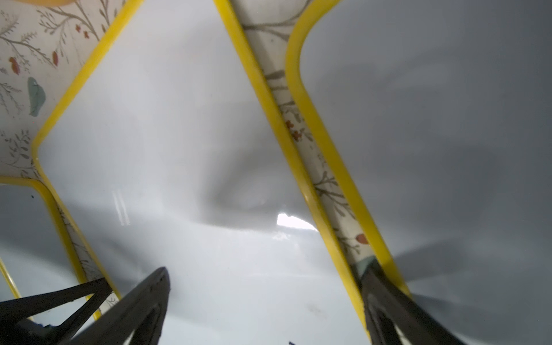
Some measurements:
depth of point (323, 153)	9 centimetres.
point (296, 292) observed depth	11 centimetres.
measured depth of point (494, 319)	8 centimetres.
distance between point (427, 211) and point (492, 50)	5 centimetres.
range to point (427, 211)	8 centimetres.
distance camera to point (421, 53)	7 centimetres.
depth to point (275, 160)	9 centimetres.
